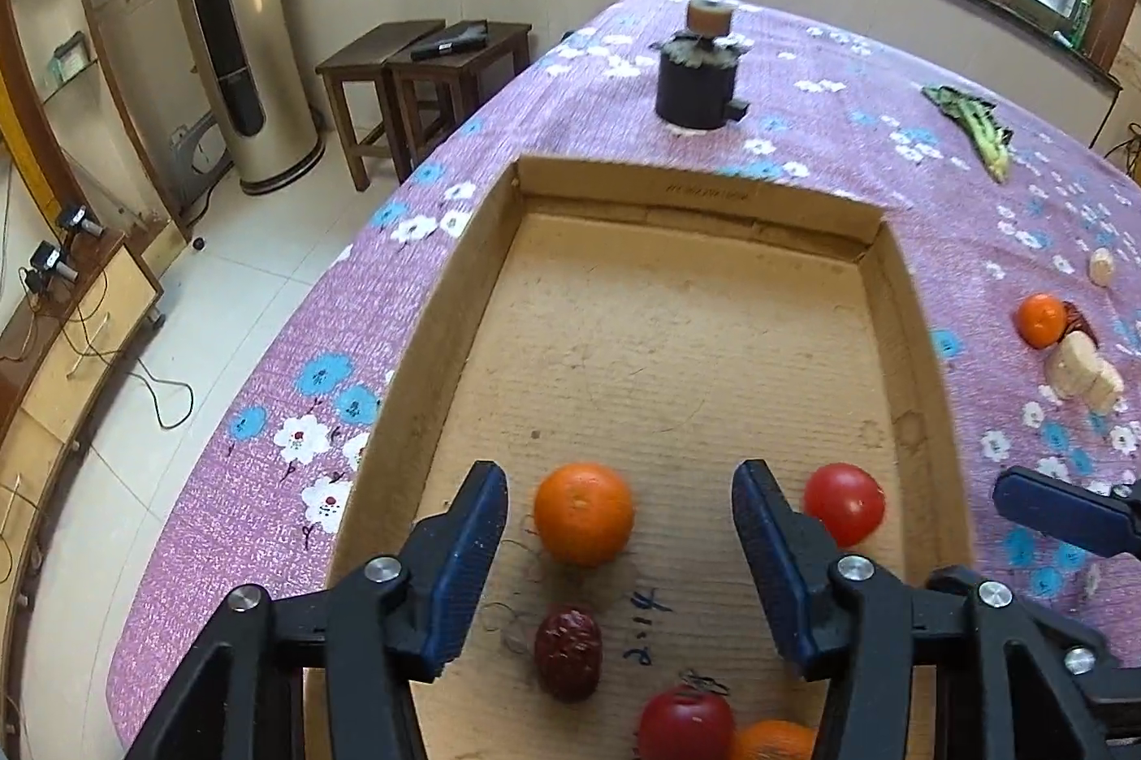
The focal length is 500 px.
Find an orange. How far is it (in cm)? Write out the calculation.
Position in the image: (585, 513)
Opposite edges: (533, 508), (633, 521)
Span in pixels = √((633 - 533)² + (521 - 508)²) = 101 px
Real span ≈ 3.2 cm
Distance = focal length · real span / span in pixels = 500 · 3.2 / 101 = 15.8 cm
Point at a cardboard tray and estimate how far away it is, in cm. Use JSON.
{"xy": [481, 298], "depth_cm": 22.5}
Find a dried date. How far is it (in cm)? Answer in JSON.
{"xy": [568, 651], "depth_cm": 12.7}
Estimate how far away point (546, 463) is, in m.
0.184
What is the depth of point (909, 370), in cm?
20.0
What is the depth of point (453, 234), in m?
0.247
